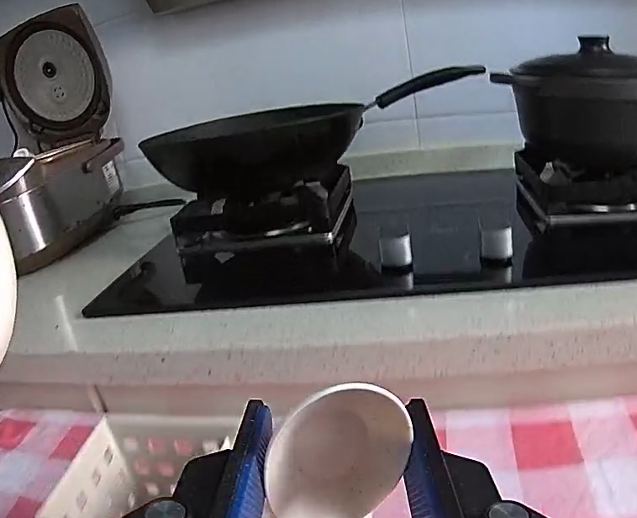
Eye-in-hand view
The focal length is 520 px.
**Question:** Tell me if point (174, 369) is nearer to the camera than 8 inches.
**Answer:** No.

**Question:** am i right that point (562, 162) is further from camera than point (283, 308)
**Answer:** Yes.

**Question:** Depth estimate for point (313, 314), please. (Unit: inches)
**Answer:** 18.2 inches.

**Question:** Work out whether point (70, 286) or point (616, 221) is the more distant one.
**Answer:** Point (70, 286).

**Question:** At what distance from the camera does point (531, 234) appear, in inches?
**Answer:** 21.7 inches.

